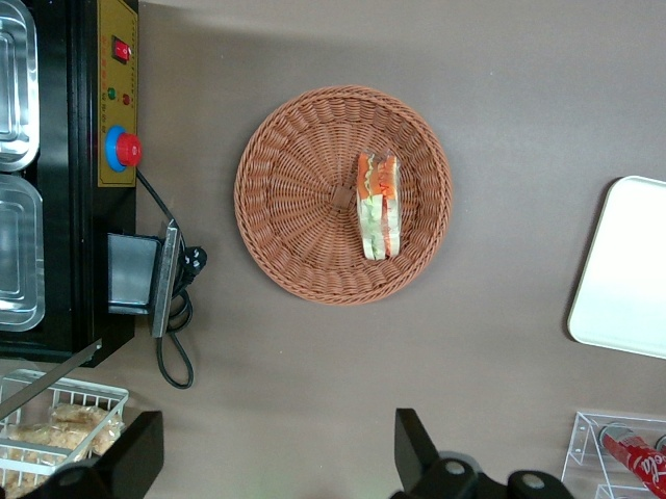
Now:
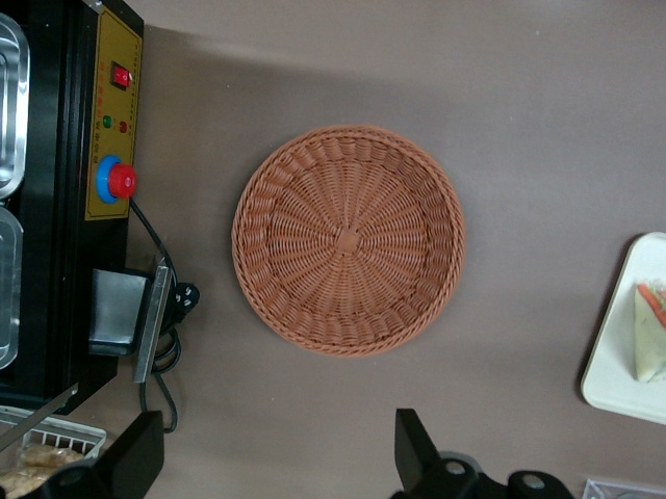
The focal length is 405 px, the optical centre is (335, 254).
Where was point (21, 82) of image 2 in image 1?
[30, 59]
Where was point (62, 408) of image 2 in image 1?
[89, 361]
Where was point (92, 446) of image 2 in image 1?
[116, 403]
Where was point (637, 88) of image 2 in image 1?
[610, 38]
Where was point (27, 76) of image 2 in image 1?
[35, 52]
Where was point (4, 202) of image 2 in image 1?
[21, 173]
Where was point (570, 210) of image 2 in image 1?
[551, 159]
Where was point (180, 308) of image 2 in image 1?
[190, 269]
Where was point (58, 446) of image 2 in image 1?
[86, 404]
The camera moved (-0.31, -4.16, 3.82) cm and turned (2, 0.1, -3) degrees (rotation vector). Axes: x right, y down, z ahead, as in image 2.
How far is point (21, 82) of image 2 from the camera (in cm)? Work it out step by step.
Same point in image 1: (30, 59)
Lens distortion: small
Without the rotation = (30, 59) rotated by (-2, -0.1, 3) degrees = (44, 61)
Shift in x = 44 − 21 = 23 px
Pixels from centre = 44 − 335 = -291 px
Depth = (focal length × move right − pixels from centre × move ahead) ÷ shift = (405 × (-0.31) − (-291) × 3.82) ÷ 23 = (-125.55 − (-1111.62)) ÷ 23 = 986.07 ÷ 23 = 42.9 cm
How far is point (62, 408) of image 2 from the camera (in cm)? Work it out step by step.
Same point in image 1: (89, 361)
Lens distortion: small
Without the rotation = (89, 361) rotated by (-2, -0.1, 3) degrees = (80, 363)
Shift in y = 363 − 408 = -45 px
Pixels from centre = 363 − 254 = 109 px
Depth = (focal length × move down − pixels from centre × move ahead) ÷ shift = (405 × (-4.16) − 109 × 3.82) ÷ (-45) = (-1684.8 − 416.38) ÷ (-45) = -2101.18 ÷ (-45) = 46.7 cm
